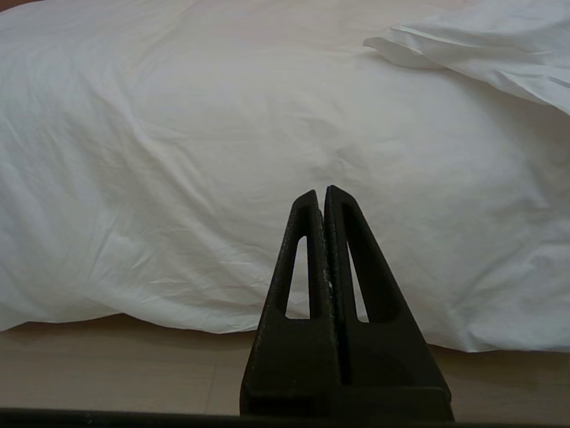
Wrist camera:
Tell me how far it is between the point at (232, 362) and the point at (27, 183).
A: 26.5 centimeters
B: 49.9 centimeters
B
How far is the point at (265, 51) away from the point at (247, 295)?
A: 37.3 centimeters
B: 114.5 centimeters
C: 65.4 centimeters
A
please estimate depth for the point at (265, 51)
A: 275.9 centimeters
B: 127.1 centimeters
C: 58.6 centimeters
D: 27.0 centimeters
C
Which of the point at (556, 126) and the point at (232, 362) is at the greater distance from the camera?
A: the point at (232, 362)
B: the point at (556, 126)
A
